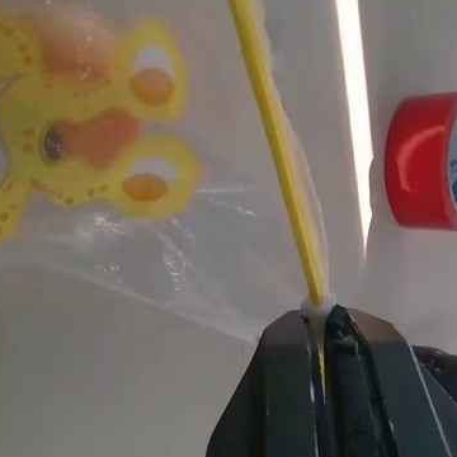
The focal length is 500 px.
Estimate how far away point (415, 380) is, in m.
0.07
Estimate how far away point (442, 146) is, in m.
0.38
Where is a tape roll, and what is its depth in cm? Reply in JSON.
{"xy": [436, 140], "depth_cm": 37.6}
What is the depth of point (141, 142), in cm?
21.0
